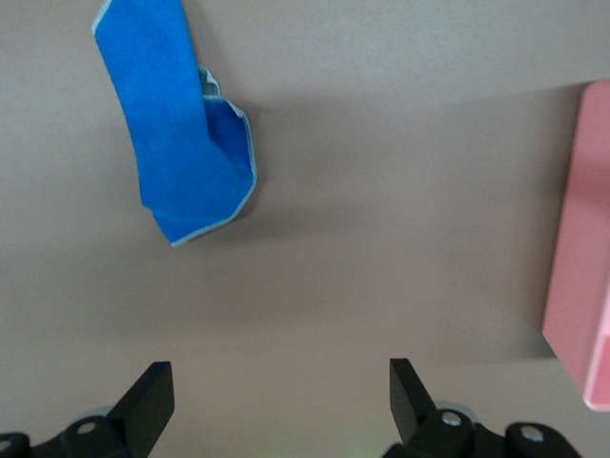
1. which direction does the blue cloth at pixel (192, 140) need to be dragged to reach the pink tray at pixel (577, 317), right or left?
right
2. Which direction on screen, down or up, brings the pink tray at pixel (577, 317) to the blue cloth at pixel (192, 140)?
up
